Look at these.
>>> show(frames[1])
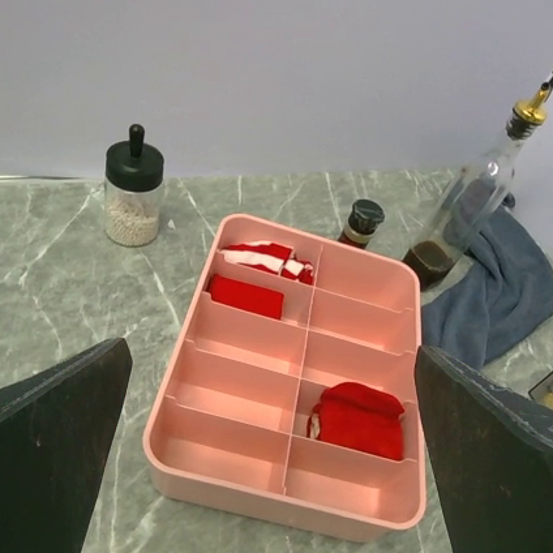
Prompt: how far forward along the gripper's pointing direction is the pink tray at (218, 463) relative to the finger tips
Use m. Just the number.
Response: 0.098

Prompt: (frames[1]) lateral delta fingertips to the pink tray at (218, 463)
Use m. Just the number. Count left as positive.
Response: 0.063

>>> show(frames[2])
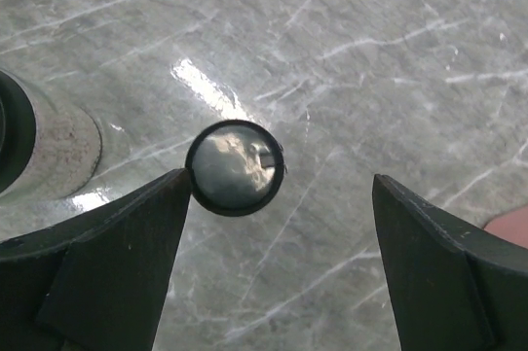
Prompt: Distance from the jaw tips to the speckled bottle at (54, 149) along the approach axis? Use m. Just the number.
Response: 0.027

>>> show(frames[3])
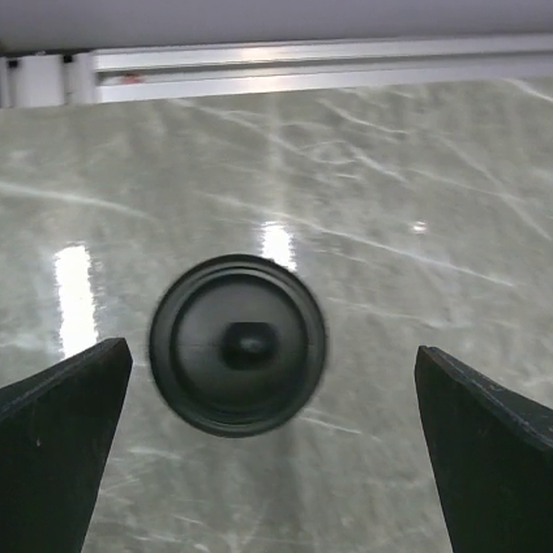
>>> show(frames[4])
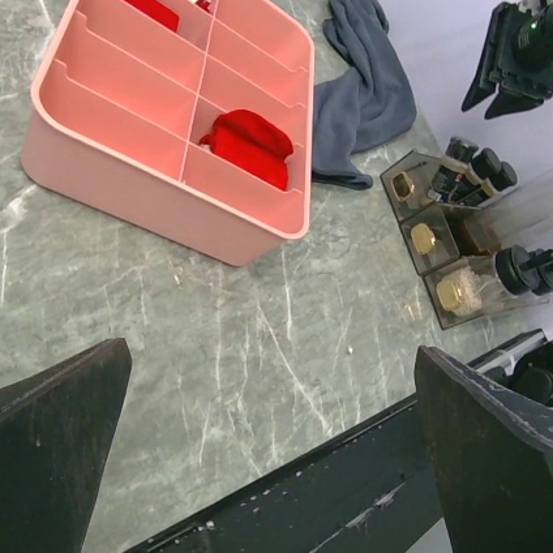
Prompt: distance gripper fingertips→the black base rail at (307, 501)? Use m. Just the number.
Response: 0.335

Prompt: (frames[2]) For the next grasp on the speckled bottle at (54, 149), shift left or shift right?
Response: left

